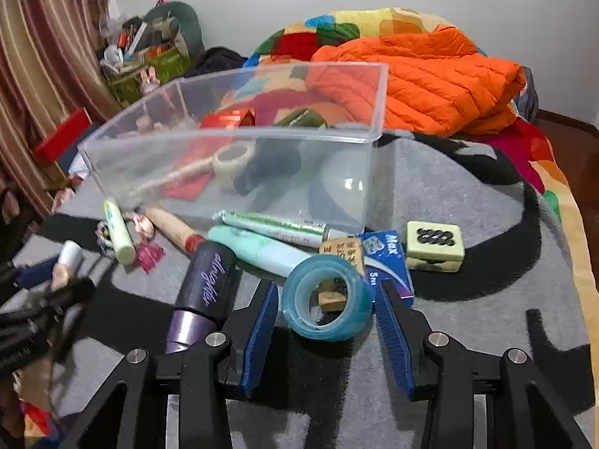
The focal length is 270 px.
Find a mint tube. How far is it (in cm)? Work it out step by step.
Pixel: (263, 252)
Endpoints: (252, 266), (263, 235)
Apparent span = √((263 - 252)² + (266 - 235)²) = 33 px
Physical span ≈ 1.9 cm
Distance = focal length · physical span / apparent span = 270 · 1.9 / 33 = 15.5 cm
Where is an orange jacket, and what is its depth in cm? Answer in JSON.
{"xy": [418, 82], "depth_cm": 42.2}
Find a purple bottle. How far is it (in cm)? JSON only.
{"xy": [206, 281], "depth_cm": 12.6}
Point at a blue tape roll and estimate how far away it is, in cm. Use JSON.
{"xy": [327, 298], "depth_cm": 12.8}
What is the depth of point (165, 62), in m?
1.30
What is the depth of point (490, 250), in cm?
15.1
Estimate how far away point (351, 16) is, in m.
0.72
